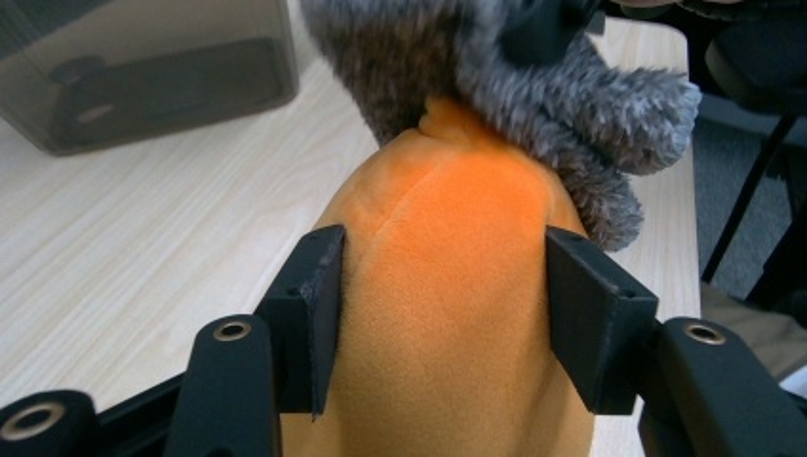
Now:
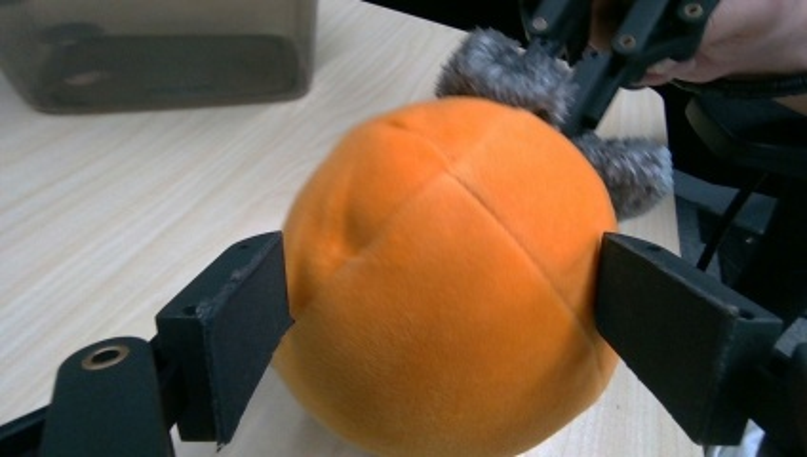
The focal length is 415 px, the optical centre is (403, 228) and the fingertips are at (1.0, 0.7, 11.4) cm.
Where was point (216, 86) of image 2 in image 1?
[206, 104]
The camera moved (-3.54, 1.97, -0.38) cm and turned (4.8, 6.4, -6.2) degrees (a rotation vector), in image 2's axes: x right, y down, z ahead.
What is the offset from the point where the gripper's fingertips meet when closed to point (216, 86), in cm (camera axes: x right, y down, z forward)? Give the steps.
Same point in image 1: (206, 104)
Lens distortion: small
With the camera's turn undone = (206, 104) rotated by (-4.8, -6.4, 6.2) degrees = (165, 111)
Shift in x = 165 - 216 = -51 px
Pixels from centre = 165 - 403 = -238 px
Depth = (focal length × move right - pixels from centre × move ahead) / shift = (415 × (-3.54) - (-238) × (-0.38)) / (-51) = (-1469.1 - 90.44) / (-51) = -1559.54 / (-51) = 30.6 cm
Right of the camera ≈ -14.0 cm
Down from the camera ≈ -10.6 cm
From the fingertips = (right, down, depth) - fingertips = (-14.0, -10.6, 30.6) - (1.0, 0.7, 11.4) = (-15.0, -11.3, 19.2) cm
Between the fingers? no
